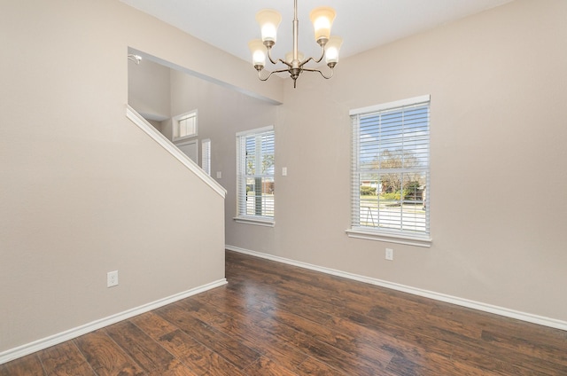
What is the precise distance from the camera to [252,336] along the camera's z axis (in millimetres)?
2096

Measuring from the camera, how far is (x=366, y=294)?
288 cm

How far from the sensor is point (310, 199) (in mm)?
3732

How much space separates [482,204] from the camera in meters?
2.54

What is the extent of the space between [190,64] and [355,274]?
9.84ft

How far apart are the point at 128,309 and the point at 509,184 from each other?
3.50 m

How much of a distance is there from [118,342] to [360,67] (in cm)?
355

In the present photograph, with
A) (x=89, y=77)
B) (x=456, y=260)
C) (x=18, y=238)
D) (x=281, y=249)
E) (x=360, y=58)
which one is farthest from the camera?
(x=281, y=249)

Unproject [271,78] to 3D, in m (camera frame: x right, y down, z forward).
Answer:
(-0.16, -1.50, 3.78)

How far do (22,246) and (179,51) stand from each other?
6.89ft

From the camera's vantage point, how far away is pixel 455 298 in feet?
8.77

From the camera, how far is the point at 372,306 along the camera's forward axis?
261 cm

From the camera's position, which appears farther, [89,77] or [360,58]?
[360,58]

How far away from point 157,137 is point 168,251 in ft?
3.60

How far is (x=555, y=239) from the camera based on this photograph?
2.24 metres

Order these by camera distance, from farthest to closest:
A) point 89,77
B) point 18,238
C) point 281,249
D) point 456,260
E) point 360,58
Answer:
1. point 281,249
2. point 360,58
3. point 456,260
4. point 89,77
5. point 18,238

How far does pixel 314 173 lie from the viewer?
12.1 feet

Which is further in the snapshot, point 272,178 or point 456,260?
point 272,178

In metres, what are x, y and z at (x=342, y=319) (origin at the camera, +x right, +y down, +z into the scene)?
(0.50, 1.12, 2.35)

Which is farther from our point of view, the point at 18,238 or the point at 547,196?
the point at 547,196

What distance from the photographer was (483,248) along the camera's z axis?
2541 millimetres

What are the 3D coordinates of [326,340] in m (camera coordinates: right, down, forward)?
(0.32, 1.12, 2.04)

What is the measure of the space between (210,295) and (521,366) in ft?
8.27
